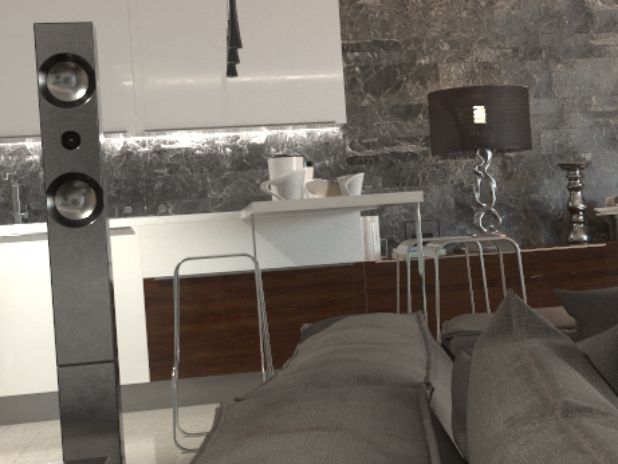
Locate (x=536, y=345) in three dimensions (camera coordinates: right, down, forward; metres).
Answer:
(0.20, 0.10, 1.04)

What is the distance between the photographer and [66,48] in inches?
82.7

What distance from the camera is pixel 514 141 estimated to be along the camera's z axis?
659 centimetres

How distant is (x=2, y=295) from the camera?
6.27 metres

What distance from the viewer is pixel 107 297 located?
2.11 meters

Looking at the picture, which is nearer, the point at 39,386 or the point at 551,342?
the point at 551,342

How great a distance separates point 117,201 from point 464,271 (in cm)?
203

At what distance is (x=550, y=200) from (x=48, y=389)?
3.09 m

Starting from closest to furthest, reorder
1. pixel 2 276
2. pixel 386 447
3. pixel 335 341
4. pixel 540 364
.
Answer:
pixel 540 364, pixel 386 447, pixel 335 341, pixel 2 276

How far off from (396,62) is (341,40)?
13.8 inches

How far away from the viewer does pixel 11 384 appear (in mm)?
6276

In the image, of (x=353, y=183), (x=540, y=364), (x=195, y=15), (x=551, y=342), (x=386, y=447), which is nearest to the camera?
(x=540, y=364)

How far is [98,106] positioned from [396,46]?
5180mm

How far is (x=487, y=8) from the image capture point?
23.6ft

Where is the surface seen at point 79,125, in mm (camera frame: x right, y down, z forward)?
(-382, -182, 2103)

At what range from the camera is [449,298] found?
21.2ft

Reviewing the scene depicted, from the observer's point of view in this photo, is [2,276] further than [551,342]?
Yes

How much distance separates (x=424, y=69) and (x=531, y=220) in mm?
1142

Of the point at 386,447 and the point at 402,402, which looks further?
the point at 402,402

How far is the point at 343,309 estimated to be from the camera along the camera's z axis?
6406 mm

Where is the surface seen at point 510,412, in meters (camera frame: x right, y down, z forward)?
(0.16, 0.14, 0.93)

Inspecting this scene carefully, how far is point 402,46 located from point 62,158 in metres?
5.23

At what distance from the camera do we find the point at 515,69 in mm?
7194
